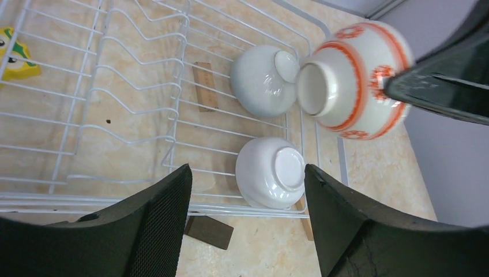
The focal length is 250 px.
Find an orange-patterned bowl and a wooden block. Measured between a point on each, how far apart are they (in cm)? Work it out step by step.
Orange-patterned bowl: pixel (367, 54), depth ≈ 19.7 cm
Wooden block: pixel (202, 76), depth ≈ 37.3 cm
Offset across the image ≈ 16.6 cm
Depth offset = 37.3 - 19.7 = 17.6 cm
Distance = sqrt(offset across the image^2 + depth offset^2) = sqrt(16.6^2 + 17.6^2) = 24.2 cm
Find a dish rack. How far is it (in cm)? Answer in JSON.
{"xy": [106, 125], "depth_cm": 29.6}
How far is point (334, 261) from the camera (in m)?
0.098
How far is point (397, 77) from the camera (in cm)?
18.9
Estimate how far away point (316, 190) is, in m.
0.123
